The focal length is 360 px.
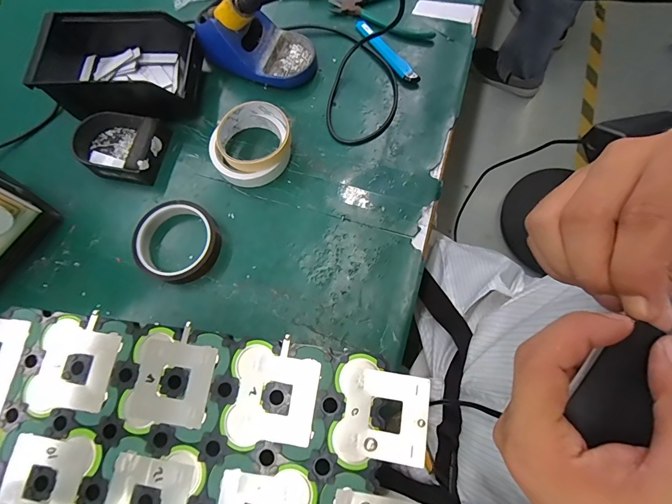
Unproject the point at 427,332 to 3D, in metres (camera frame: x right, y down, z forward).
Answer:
(0.122, 0.108, 0.487)

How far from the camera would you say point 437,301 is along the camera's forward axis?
48.3cm

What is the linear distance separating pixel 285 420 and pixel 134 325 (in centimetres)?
12.5

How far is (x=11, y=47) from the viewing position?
52.6 cm

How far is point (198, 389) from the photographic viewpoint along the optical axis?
238mm

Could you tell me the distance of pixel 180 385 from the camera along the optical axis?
239 mm

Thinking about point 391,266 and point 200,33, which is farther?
point 200,33

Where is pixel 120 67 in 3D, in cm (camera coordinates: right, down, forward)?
(-27.4, -23.5, 46.2)

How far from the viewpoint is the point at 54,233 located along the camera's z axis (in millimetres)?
429

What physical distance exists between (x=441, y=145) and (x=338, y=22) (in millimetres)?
231

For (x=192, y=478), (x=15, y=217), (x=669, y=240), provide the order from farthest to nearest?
(x=15, y=217) > (x=192, y=478) > (x=669, y=240)

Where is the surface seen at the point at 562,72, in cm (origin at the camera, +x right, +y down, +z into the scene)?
(78.1, -61.8, 125.4)

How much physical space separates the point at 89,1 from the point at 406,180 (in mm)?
517

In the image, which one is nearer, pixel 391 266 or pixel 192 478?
pixel 192 478

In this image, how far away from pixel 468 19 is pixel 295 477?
55.9 cm

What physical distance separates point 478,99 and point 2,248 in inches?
52.95

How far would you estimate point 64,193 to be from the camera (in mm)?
444

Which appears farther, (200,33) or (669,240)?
(200,33)

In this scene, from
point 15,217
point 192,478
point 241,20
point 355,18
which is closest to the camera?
point 192,478

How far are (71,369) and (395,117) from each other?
408mm

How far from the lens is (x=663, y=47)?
127.7cm

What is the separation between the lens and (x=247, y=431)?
22.9cm

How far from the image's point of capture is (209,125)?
18.12 inches
